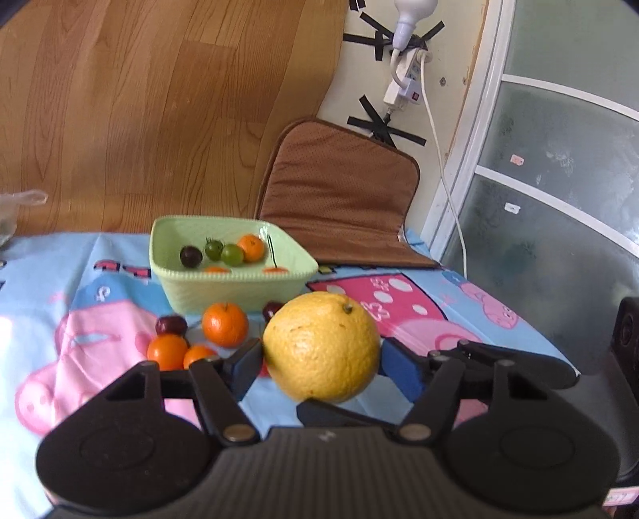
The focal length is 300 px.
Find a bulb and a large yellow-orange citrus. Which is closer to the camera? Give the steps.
Bulb: at (404, 31), depth ≈ 37.5 cm
Large yellow-orange citrus: at (320, 341), depth ≈ 12.8 cm
Depths: 12.8 < 37.5
Answer: large yellow-orange citrus
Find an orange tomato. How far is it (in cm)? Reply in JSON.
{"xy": [167, 348], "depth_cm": 19.3}
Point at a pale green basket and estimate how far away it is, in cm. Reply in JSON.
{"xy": [191, 290], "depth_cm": 24.7}
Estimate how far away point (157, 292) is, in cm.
28.6
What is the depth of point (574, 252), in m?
0.474
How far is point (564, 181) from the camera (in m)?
0.474
